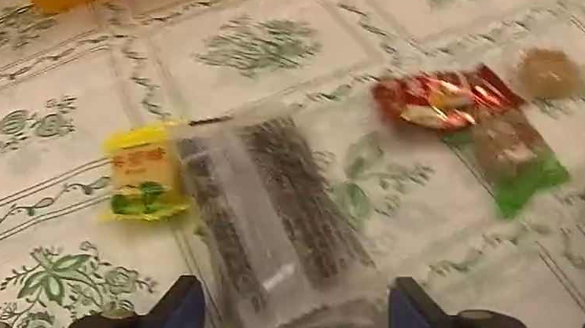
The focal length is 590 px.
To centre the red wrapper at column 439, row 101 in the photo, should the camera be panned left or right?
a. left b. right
b
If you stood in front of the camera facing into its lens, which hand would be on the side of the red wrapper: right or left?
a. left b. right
a
